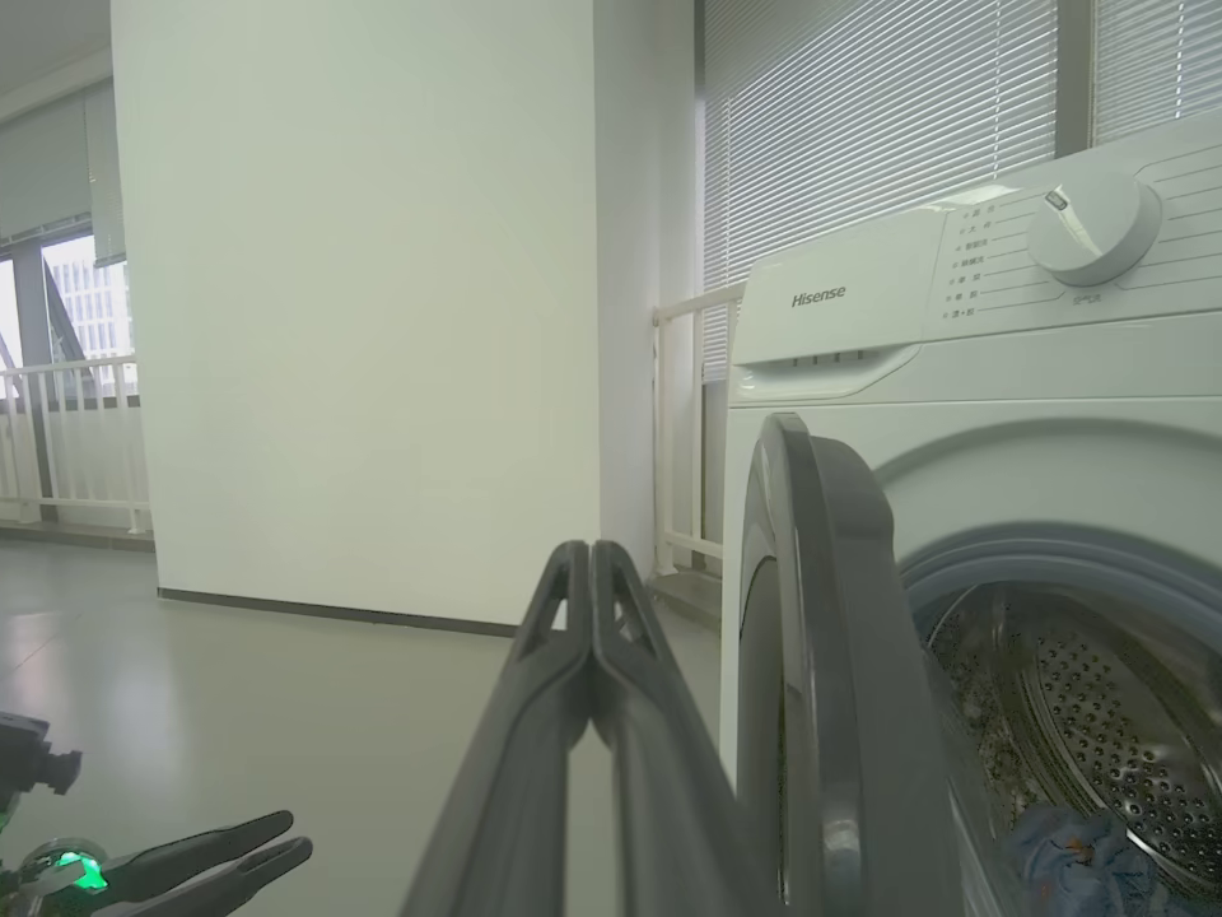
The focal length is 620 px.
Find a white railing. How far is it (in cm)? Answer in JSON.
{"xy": [677, 390], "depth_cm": 193.4}
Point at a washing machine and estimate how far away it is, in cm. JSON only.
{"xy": [1062, 361], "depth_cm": 33.2}
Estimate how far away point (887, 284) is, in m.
0.441
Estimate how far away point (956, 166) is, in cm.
123.0
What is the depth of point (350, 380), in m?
1.855
